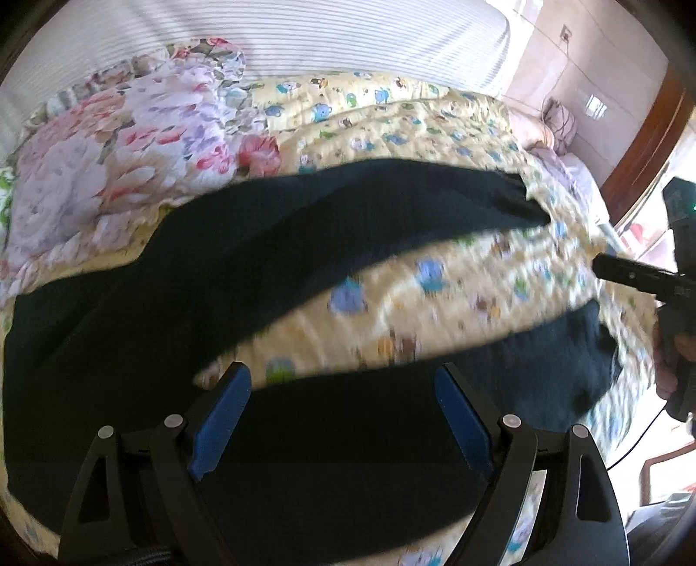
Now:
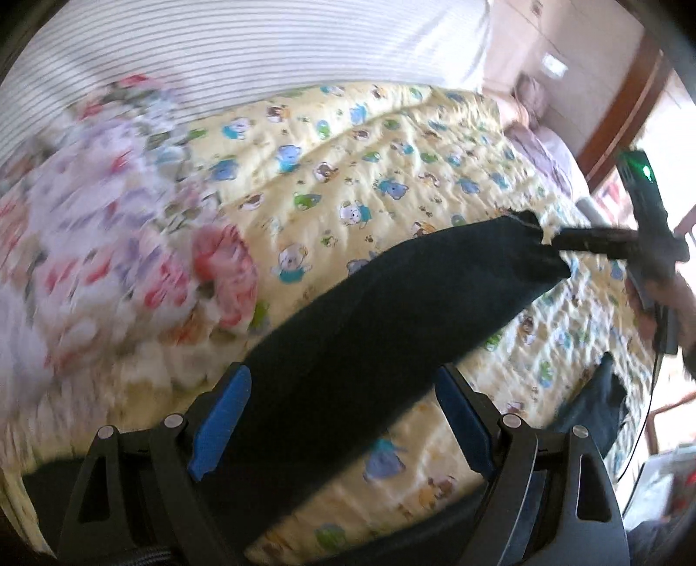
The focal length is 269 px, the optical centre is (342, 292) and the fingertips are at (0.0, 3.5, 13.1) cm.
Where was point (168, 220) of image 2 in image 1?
[227, 127]
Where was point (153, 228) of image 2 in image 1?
[217, 125]
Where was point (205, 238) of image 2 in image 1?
[251, 142]
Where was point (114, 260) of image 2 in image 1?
[185, 134]
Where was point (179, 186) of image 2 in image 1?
[239, 112]
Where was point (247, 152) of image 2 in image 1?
[292, 103]
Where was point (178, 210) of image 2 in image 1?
[235, 123]
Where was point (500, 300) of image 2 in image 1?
[474, 214]
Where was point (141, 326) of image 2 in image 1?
[188, 180]
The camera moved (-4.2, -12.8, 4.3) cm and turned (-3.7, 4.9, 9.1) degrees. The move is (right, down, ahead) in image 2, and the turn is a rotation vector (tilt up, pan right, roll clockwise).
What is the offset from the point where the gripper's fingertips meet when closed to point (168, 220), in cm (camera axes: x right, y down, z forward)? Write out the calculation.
Match in image 1: (227, 127)
Lens distortion: too large to triangulate
Depth by eye ≈ 18.9 cm
Right of the camera ≈ -14.9 cm
Down from the camera ≈ -6.2 cm
From the fingertips = (right, down, depth) - fingertips = (-14.9, -6.2, 18.9) - (0.0, 3.5, 13.1) = (-14.9, -9.7, 5.8) cm
Between the fingers? no
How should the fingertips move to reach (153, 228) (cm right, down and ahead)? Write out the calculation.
Match in image 1: (217, 125)
Lens distortion: too large to triangulate
Depth by eye ≈ 17.0 cm
Right of the camera ≈ -15.0 cm
Down from the camera ≈ -5.1 cm
From the fingertips = (right, down, depth) - fingertips = (-15.0, -5.1, 17.0) - (0.0, 3.5, 13.1) = (-15.0, -8.6, 3.9) cm
Between the fingers? no
